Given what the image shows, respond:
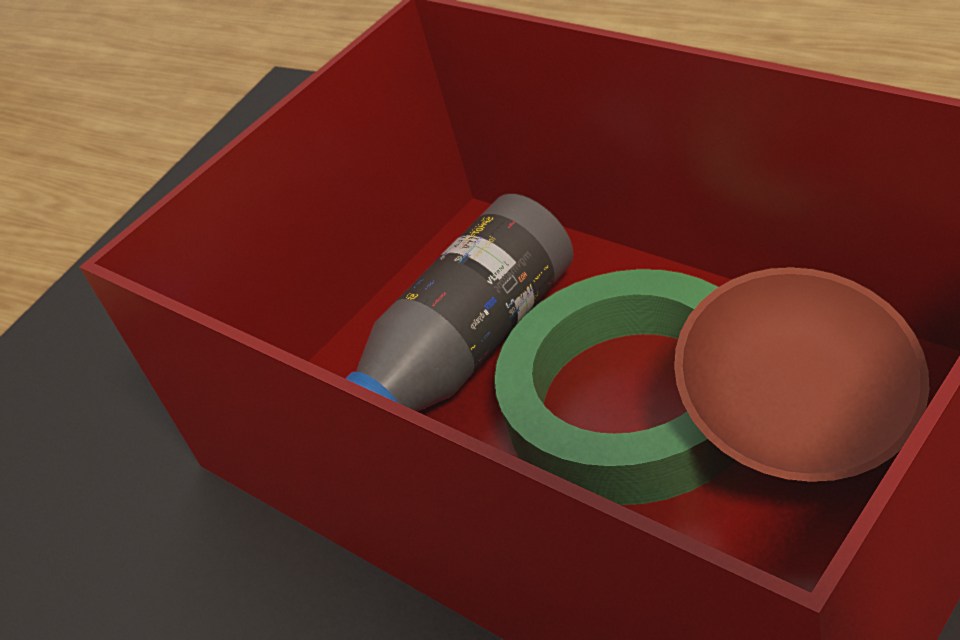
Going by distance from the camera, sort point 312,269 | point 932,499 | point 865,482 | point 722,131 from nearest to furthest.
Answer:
point 932,499 < point 865,482 < point 722,131 < point 312,269

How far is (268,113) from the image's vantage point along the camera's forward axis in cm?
50.6

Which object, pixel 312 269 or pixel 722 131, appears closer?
pixel 722 131

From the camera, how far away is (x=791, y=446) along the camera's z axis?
0.44 m

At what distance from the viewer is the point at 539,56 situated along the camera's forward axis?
52.3 cm

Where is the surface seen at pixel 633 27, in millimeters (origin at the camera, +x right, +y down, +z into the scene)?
(239, -456, 1902)

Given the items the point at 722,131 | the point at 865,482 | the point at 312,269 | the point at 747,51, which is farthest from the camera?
the point at 747,51

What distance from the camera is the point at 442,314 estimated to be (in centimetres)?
50.6

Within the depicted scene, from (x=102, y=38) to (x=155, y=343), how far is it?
199.8 centimetres

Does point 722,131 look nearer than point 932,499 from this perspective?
No

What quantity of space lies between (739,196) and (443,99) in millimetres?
159

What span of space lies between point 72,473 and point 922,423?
1.259 ft

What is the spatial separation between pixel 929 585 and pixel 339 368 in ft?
0.92

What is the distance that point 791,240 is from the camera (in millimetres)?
502

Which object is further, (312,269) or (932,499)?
(312,269)

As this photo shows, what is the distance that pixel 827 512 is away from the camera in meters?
0.45

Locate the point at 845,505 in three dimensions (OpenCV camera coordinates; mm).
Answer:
(133, 68, 446)

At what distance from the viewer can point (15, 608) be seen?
19.88 inches

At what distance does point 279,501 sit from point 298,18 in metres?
1.80

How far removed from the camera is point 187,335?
17.10 inches

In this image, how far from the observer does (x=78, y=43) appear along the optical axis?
2303 mm

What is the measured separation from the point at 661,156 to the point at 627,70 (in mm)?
42

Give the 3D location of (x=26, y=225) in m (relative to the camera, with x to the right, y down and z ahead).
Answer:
(-0.703, -0.147, 1.893)
